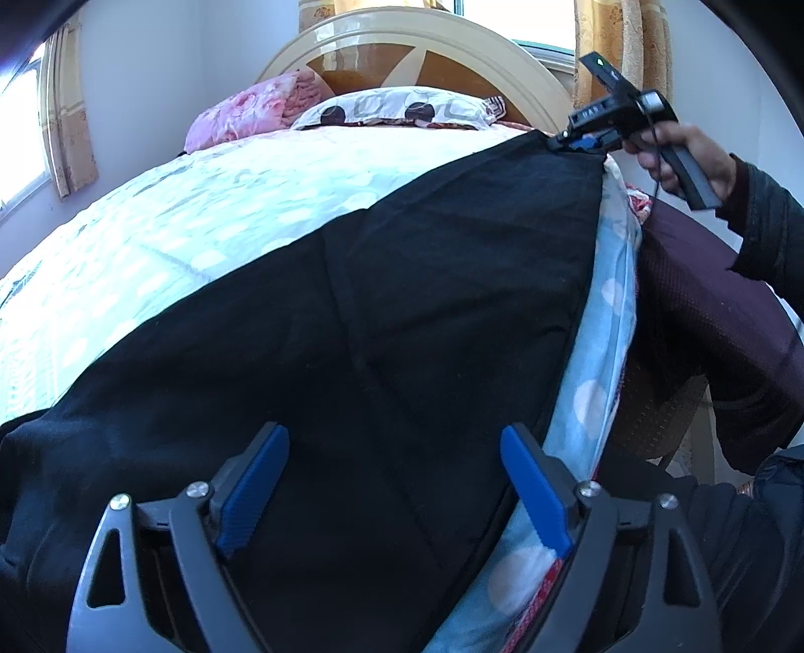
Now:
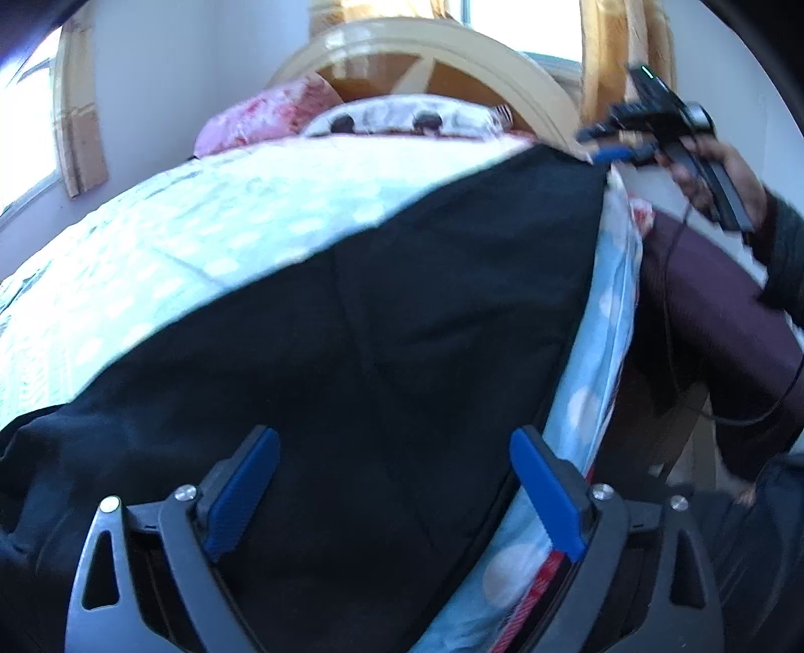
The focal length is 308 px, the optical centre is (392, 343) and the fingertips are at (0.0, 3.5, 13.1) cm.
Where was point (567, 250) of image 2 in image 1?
[567, 236]
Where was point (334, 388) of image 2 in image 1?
[325, 383]
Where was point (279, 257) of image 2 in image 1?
[267, 248]
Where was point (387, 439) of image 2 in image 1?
[382, 439]
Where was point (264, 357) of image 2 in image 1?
[248, 354]
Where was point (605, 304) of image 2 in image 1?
[608, 292]
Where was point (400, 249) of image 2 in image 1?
[393, 233]
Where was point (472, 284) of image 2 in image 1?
[470, 270]
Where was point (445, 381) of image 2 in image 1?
[444, 373]
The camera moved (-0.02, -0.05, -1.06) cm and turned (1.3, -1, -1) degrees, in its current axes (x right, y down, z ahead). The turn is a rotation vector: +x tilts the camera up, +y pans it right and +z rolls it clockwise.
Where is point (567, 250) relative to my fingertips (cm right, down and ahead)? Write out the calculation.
Same point in image 1: (567, 236)
Lens distortion: too large to triangulate
Estimated depth ≈ 19.8 cm
Right of the camera ≈ 13.2 cm
Down from the camera ≈ -7.0 cm
Offset = (right, down, depth) − fingertips = (13.2, -7.0, 19.8) − (0.0, 3.5, 13.1) = (13.2, -10.5, 6.7) cm
Is that point where the fingertips would close? no
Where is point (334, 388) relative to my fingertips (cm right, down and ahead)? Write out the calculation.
Same point in image 1: (325, 383)
Lens distortion: small
With the camera's turn undone = (325, 383) rotated by (-1.3, 1, 1) degrees = (330, 389)
Parallax in x = 330 − 334 = -4 px, too small to triangulate
Estimated depth ≈ 13.2 cm
Right of the camera = (x − centre x) × depth / focal length = (334 − 392) × 13.2 / 308 = -2.5 cm
Down from the camera = (y − centre y) × depth / focal length = (388 − 343) × 13.2 / 308 = 1.9 cm
Offset = (right, down, depth) − fingertips = (-2.5, 1.9, 13.2) − (0.0, 3.5, 13.1) = (-2.5, -1.6, 0.1) cm
Is that point where the fingertips would close? maybe
